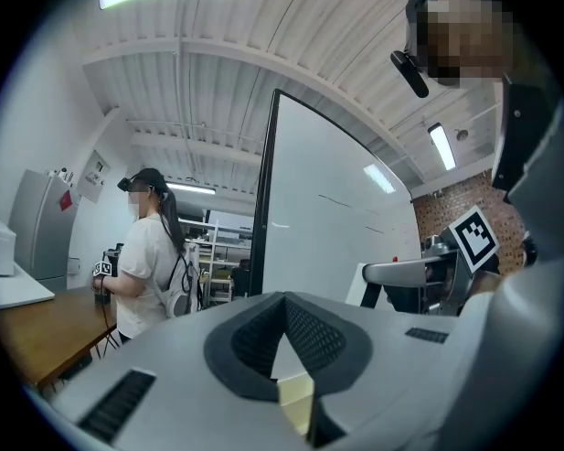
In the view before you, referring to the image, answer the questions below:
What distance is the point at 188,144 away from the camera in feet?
6.32

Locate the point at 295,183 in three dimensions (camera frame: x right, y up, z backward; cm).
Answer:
(3.1, 9.4, -30.0)

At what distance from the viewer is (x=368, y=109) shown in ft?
4.40

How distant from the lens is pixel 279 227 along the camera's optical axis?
0.26 meters

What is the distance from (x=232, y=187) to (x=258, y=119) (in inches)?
91.64

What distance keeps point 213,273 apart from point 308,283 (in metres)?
3.67

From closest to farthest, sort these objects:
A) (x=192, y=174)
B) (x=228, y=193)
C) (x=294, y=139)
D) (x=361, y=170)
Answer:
(x=294, y=139)
(x=361, y=170)
(x=192, y=174)
(x=228, y=193)

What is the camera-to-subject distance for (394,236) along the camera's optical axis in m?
0.53

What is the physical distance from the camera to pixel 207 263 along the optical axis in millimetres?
3075

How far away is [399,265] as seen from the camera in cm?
12.8

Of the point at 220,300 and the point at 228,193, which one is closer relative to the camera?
the point at 220,300

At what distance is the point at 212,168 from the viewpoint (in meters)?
2.86

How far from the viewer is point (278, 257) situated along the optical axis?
242 mm

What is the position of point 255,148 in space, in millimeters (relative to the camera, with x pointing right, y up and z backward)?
(-485, 1398, -2288)

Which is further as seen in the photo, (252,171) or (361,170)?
(252,171)

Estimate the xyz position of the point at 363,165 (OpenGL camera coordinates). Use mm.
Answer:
(349, 258, -511)

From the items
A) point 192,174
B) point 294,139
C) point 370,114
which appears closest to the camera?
point 294,139

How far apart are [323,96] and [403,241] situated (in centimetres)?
184.7

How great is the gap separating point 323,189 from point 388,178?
0.62m

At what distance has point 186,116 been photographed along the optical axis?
59.17 inches

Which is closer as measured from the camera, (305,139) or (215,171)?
(305,139)

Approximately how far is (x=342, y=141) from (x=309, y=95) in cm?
152.5

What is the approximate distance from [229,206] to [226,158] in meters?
2.06
